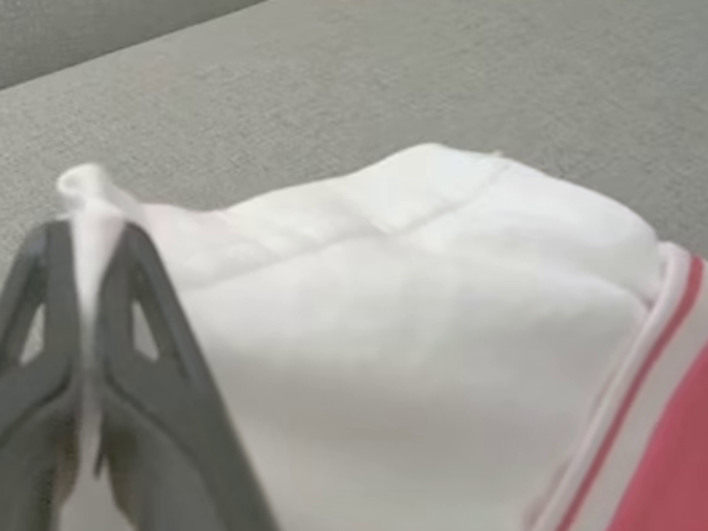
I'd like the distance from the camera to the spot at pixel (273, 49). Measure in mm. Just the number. 389
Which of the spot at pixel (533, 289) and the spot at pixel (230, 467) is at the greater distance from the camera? spot at pixel (533, 289)
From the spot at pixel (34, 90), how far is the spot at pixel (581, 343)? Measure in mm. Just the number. 278
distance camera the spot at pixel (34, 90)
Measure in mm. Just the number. 362
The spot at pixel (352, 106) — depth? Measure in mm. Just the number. 354
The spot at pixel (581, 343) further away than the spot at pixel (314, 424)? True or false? true
